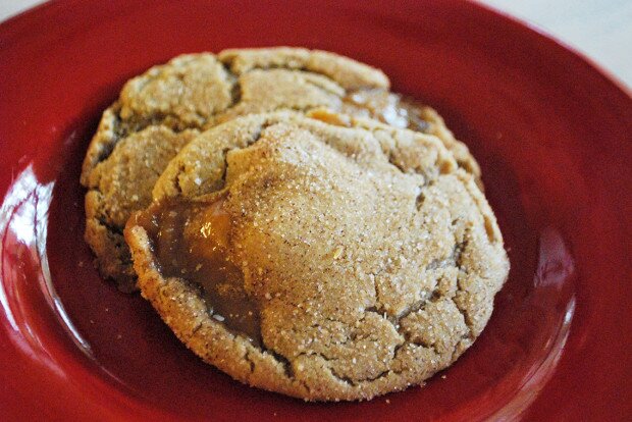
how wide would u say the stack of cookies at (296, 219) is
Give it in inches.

3.6 in

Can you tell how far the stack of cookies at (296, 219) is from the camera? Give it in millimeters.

194 mm

